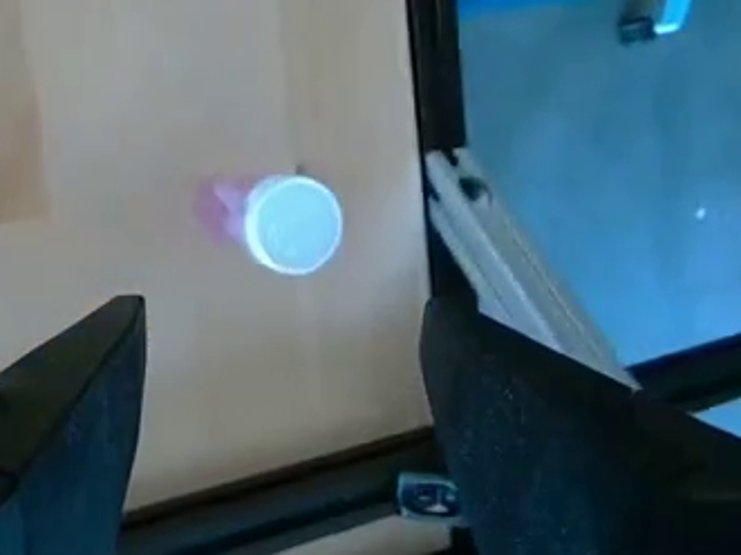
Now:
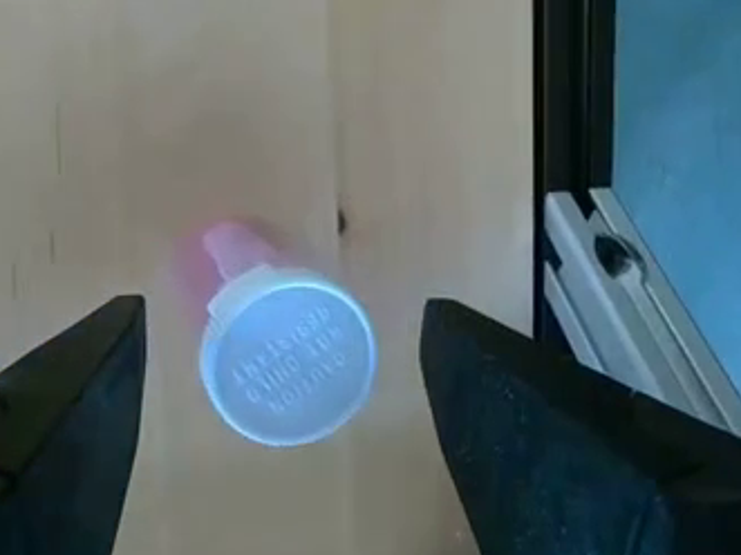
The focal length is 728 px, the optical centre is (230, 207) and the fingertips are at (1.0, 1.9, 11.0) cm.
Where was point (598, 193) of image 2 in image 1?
[459, 151]
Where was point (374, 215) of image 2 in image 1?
[319, 165]
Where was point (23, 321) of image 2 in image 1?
[101, 251]
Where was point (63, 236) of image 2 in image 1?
[126, 191]
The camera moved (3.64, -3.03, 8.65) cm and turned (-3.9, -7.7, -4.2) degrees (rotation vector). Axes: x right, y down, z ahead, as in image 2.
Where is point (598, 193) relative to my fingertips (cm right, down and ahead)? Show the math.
In image 1: (459, 151)
Lens distortion: small
Without the rotation = (459, 151) rotated by (3.9, 7.7, 4.2) degrees = (580, 118)
Parallax in y = 118 - 193 = -75 px
Pixels from centre = 118 - 207 = -89 px
Depth = (focal length × move down - pixels from centre × move ahead) / parallax = (728 × (-3.03) - (-89) × 8.65) / (-75) = (-2205.84 - (-769.85)) / (-75) = -1435.99 / (-75) = 19.1 cm
Right of the camera = (x - centre x) × depth / focal length = (598 - 230) × 19.1 / 728 = 9.7 cm
Down from the camera = (y - centre y) × depth / focal length = (193 - 207) × 19.1 / 728 = -0.4 cm
From the fingertips = (right, down, depth) - fingertips = (9.7, -0.4, 19.1) - (1.0, 1.9, 11.0) = (8.7, -2.3, 8.1) cm
Would the fingertips close on that exact spot? no
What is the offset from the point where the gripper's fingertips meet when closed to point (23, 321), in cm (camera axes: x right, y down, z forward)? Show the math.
In image 1: (101, 251)
Lens distortion: small
Without the rotation = (101, 251) rotated by (3.9, 7.7, 4.2) degrees = (199, 195)
Parallax in x = 199 - 23 = 176 px
Pixels from centre = 199 - 230 = -31 px
Depth = (focal length × move right - pixels from centre × move ahead) / parallax = (728 × 3.64 - (-31) × 8.65) / 176 = (2649.92 - (-268.15)) / 176 = 2918.07 / 176 = 16.6 cm
Right of the camera = (x - centre x) × depth / focal length = (23 - 230) × 16.6 / 728 = -4.7 cm
Down from the camera = (y - centre y) × depth / focal length = (321 - 207) × 16.6 / 728 = 2.6 cm
From the fingertips = (right, down, depth) - fingertips = (-4.7, 2.6, 16.6) - (1.0, 1.9, 11.0) = (-5.7, 0.7, 5.6) cm
Would the fingertips close on that exact spot? no
